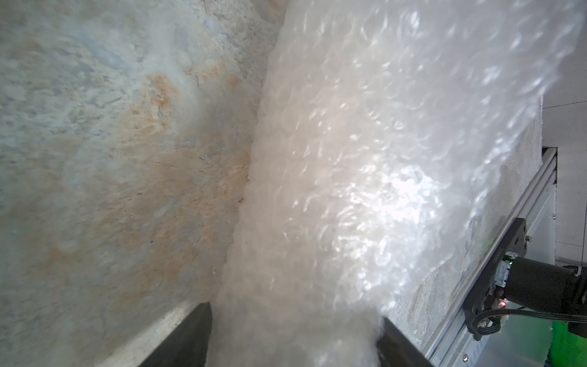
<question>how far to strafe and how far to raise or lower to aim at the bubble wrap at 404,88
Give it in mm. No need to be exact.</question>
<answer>Approximately 33 mm to the right and 85 mm up.</answer>
